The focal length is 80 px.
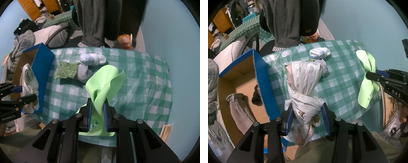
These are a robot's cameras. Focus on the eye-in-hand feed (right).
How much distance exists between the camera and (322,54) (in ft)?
0.84

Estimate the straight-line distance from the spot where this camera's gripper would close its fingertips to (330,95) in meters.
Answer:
0.17

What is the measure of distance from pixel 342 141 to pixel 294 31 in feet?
2.00

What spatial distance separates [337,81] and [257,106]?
13.31 inches

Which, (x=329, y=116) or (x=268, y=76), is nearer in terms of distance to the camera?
(x=329, y=116)

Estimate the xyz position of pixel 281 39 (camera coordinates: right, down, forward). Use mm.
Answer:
(-208, -363, 521)

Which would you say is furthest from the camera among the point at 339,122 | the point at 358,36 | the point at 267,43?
the point at 267,43

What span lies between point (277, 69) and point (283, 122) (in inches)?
9.89

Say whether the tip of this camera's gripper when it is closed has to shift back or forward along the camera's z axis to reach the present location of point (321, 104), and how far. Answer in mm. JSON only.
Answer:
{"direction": "back", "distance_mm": 24}

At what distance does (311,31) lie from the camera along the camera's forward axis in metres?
0.45

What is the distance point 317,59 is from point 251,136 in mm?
282

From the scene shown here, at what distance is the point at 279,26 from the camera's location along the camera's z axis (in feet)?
1.36

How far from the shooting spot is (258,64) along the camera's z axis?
0.620 feet

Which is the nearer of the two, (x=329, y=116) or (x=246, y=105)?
(x=329, y=116)

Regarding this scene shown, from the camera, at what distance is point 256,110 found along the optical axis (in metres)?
0.24

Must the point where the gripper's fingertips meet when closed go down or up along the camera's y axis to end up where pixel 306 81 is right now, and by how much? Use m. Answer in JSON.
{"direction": "up", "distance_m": 0.038}

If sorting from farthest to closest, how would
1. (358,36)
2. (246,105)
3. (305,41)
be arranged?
(305,41), (358,36), (246,105)

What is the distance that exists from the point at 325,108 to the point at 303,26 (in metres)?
0.55

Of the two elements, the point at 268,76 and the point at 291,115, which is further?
the point at 268,76

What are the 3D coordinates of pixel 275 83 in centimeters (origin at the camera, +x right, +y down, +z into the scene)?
(-12.1, -0.3, 27.2)

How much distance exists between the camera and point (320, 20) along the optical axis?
77.5 centimetres

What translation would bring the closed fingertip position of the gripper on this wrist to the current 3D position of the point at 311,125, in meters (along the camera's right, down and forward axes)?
(0.007, 0.030, -0.021)

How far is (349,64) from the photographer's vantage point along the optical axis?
315mm

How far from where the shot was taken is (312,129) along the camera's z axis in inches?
4.64

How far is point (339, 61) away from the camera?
12.32 inches

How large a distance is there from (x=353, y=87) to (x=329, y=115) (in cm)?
27.3

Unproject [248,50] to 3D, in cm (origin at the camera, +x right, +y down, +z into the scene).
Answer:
(-94.9, -54.8, 85.6)
